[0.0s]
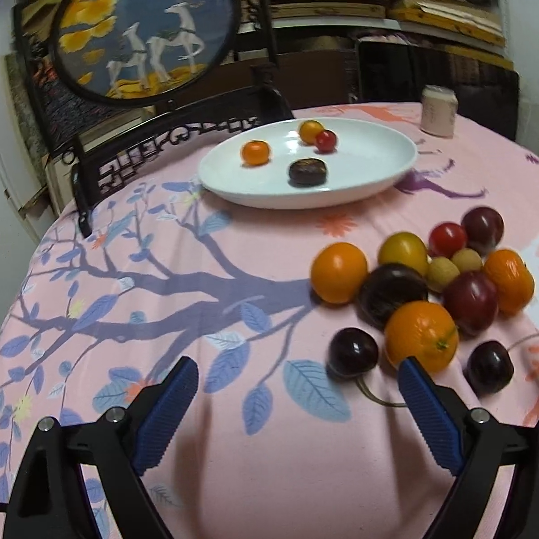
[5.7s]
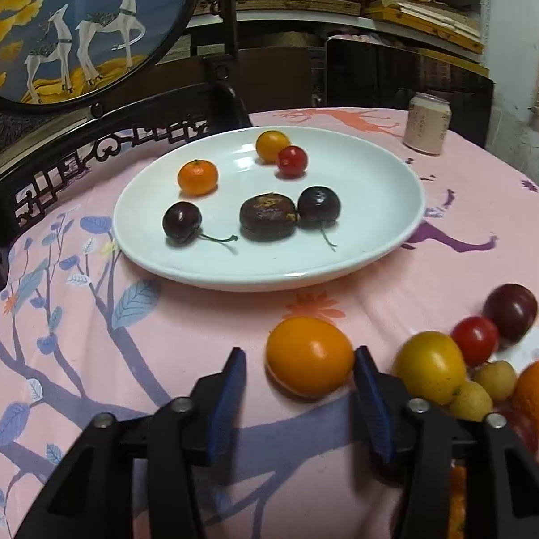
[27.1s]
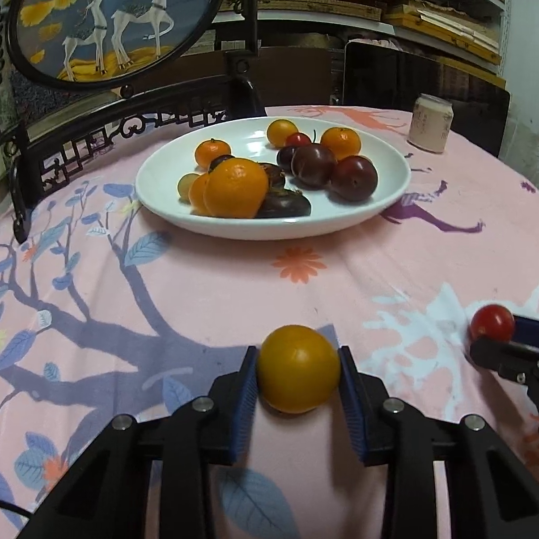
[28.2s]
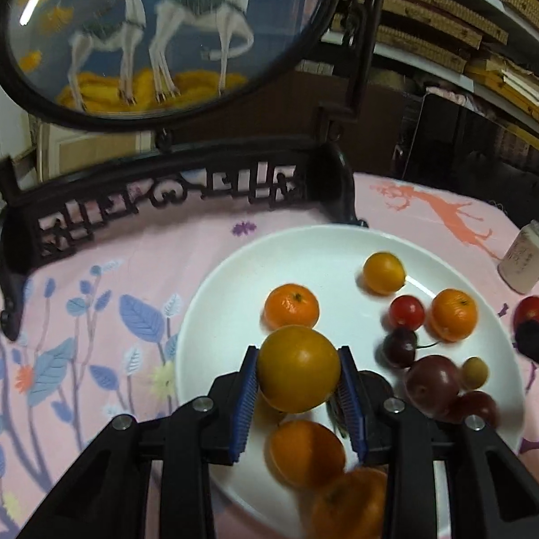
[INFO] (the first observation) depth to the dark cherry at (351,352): 0.129 m.
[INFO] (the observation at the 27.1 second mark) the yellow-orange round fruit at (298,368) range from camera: 0.100 m.
